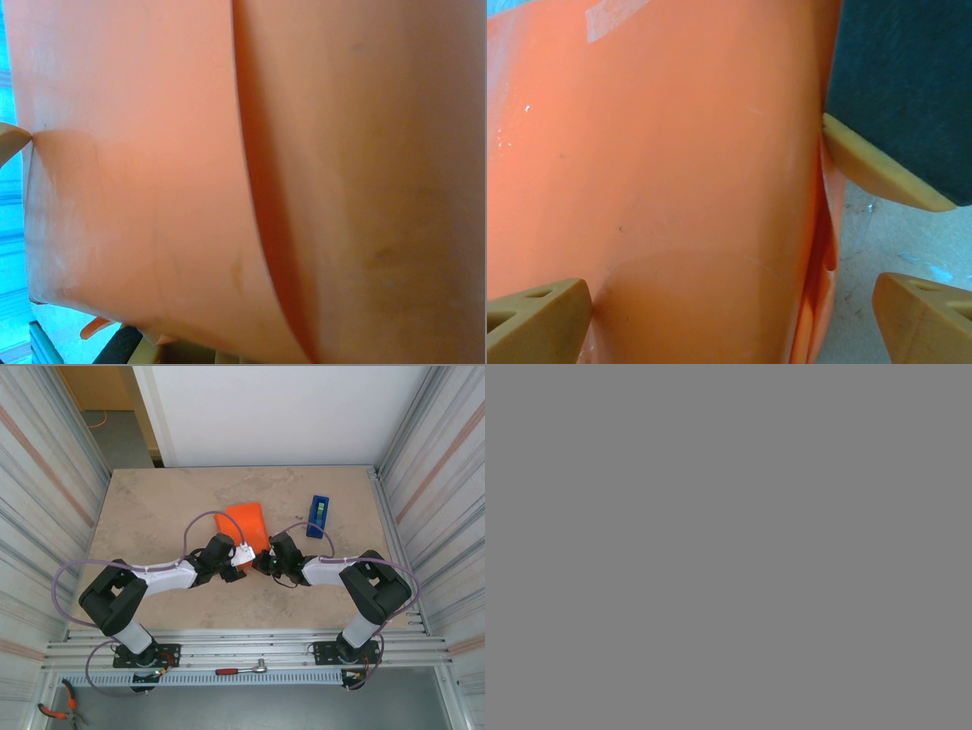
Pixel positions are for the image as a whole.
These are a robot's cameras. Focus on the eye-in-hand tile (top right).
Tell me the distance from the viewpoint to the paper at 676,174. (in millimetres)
103 mm.
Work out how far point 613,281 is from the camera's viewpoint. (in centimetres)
10.4 cm.
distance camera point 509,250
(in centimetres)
12.5 cm.
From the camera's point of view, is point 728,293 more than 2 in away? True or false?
True.
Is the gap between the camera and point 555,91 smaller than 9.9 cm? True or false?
False.
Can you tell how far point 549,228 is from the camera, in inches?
4.7 in.
